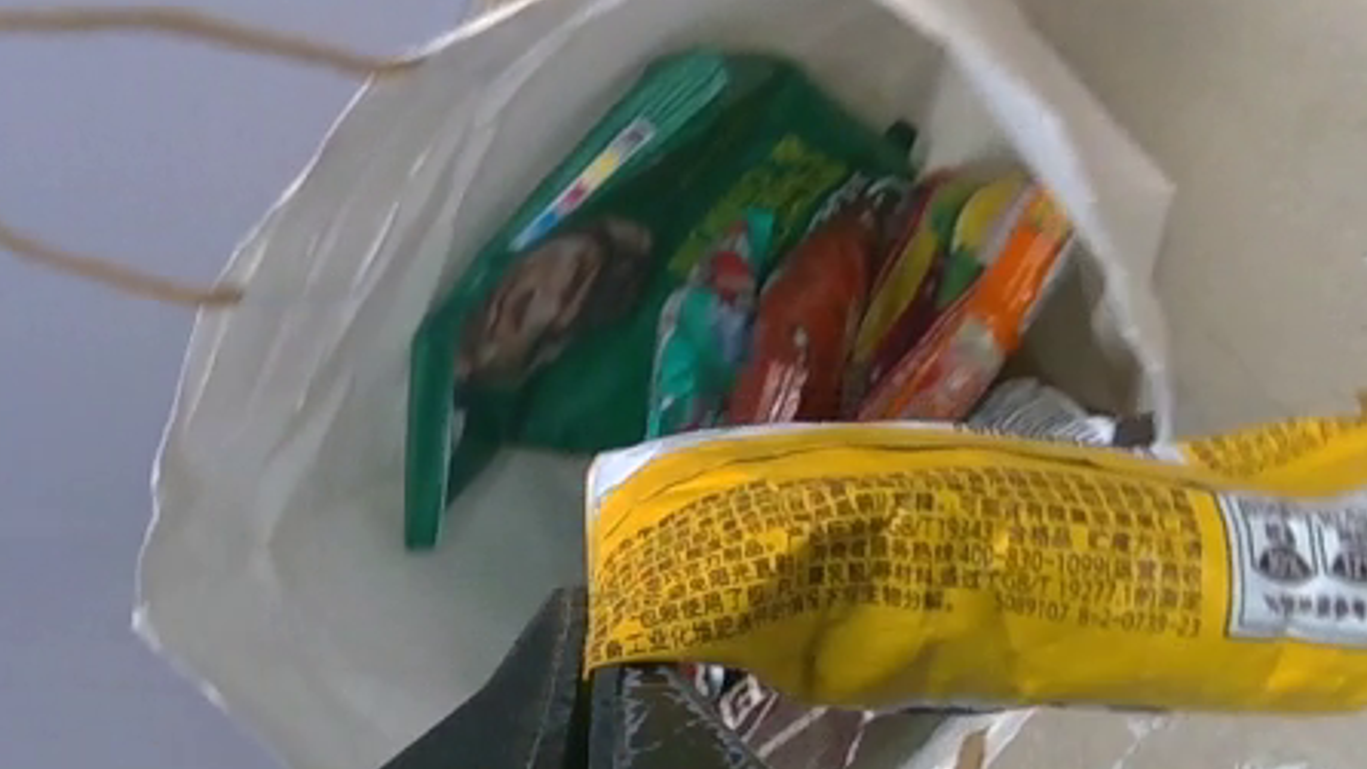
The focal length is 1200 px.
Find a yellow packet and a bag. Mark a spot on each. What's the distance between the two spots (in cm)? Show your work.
Yellow packet: at (1307, 565), depth ≈ 13.0 cm
Bag: at (332, 635), depth ≈ 35.7 cm
Difference in the image plane ≈ 17.8 cm
Depth difference = 35.7 − 13.0 = 22.7 cm
Distance = √(difference in the image plane² + depth difference²) = √(17.8² + 22.7²) = 28.8 cm
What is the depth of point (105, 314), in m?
0.642
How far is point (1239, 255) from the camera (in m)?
0.442
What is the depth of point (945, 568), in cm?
12.3
